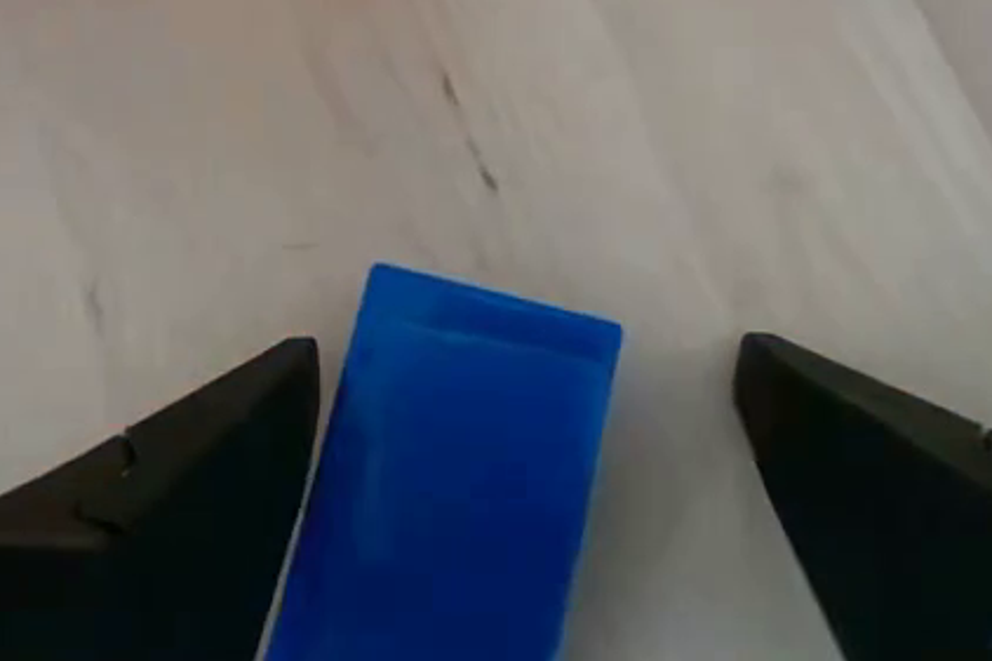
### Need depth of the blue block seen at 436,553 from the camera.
The camera sees the blue block seen at 436,553 at a depth of 9.2 cm.

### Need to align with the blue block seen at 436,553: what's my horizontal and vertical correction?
In its own frame, the gripper should go toward the blue block seen at 436,553 by 1.4 cm left and 1.2 cm down.

